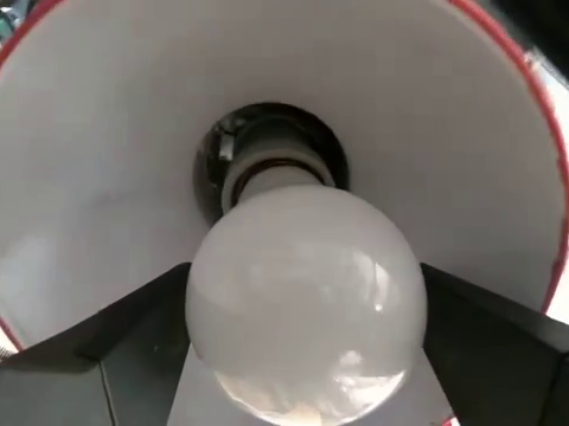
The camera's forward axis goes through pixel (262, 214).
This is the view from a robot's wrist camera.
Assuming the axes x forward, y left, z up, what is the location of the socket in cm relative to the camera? (11.7, -0.2, 2.7)
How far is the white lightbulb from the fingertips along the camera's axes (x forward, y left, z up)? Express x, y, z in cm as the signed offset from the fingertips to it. (-3.3, 0.4, 0.2)
